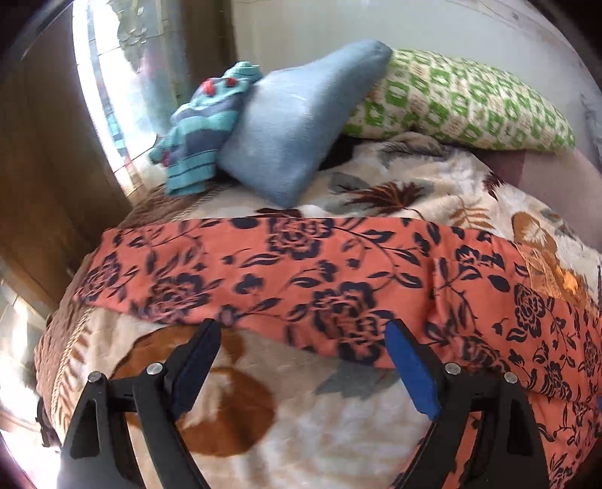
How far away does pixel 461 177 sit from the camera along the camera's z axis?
11.96 inches

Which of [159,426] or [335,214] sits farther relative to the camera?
[335,214]

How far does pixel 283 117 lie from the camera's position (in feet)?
0.831

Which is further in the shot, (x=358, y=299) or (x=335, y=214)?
(x=335, y=214)

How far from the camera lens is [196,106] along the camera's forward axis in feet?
0.856

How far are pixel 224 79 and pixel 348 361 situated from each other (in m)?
0.392

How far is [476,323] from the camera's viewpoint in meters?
0.148

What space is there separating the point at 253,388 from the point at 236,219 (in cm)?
17.6

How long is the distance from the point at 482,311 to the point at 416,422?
0.112m

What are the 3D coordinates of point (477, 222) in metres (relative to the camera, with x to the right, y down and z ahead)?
(0.248, -0.050, 0.250)

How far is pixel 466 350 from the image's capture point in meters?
0.134

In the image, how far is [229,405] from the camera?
0.124m

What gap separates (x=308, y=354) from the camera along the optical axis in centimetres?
15.5

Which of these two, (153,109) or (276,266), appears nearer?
(276,266)

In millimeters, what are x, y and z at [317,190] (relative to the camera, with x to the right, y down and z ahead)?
(22, -87, 283)

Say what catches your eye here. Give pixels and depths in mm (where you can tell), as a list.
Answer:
- blue cushion (297, 124): 248 mm
- striped teal knit garment (203, 124): 240 mm
- leaf-patterned blanket (320, 433): 118 mm
- bright window (109, 94)
- green patterned pillow (463, 102): 242 mm

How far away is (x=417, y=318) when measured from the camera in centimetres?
15.9

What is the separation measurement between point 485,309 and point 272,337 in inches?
7.37
